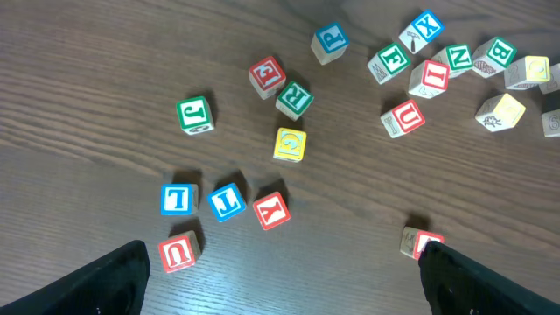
gripper to the cube @ (424, 29) move?? left right up down fwd back
[centimeters] -> right: 16.2 / up: 6.2 / forward: 28.0
is the red-lettered block @ (271, 209) on the gripper's right side
Write 1 for yes and 0 for no. -> 0
How far must the end effector move forward until its tips are level with the red-lettered block @ (271, 209)? [centimeters] -> 16.4
